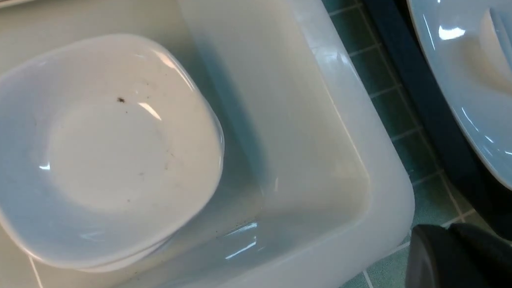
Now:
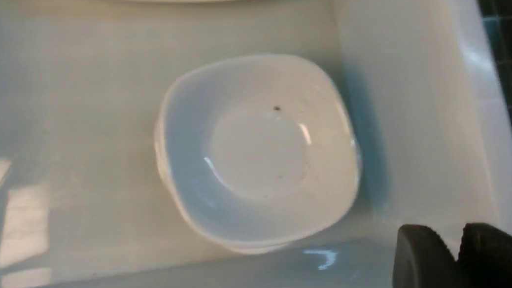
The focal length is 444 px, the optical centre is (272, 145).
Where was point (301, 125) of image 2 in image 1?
[150, 110]
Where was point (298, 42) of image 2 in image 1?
[137, 27]
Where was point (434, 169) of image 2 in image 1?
[293, 118]
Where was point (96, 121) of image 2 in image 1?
out of view
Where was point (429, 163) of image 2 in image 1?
[288, 113]
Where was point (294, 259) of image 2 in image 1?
[188, 260]
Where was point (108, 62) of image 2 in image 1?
out of view
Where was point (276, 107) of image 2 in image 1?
[119, 98]
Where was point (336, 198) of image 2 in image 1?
[205, 178]
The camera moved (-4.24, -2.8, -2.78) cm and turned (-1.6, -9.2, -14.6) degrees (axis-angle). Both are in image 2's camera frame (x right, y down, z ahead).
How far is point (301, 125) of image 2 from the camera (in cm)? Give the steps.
Same point in image 1: (150, 110)
Lens distortion: small
Without the rotation = (150, 110) rotated by (1.6, 9.2, 14.6) degrees = (237, 79)
Shift in x = 237 − 301 = -64 px
Pixels from centre = 237 − 272 = -35 px
Depth = (focal length × move right − pixels from centre × move ahead) ÷ shift = (444 × (-4.24) − (-35) × (-2.78)) ÷ (-64) = (-1882.56 − 97.3) ÷ (-64) = -1979.86 ÷ (-64) = 30.9 cm
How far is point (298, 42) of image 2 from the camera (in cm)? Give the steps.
Same point in image 1: (137, 27)
Lens distortion: small
Without the rotation = (137, 27) rotated by (1.6, 9.2, 14.6) degrees = (245, -3)
Shift in x = 245 − 298 = -53 px
Pixels from centre = 245 − 272 = -27 px
Depth = (focal length × move right − pixels from centre × move ahead) ÷ shift = (444 × (-4.24) − (-27) × (-2.78)) ÷ (-53) = (-1882.56 − 75.06) ÷ (-53) = -1957.62 ÷ (-53) = 36.9 cm
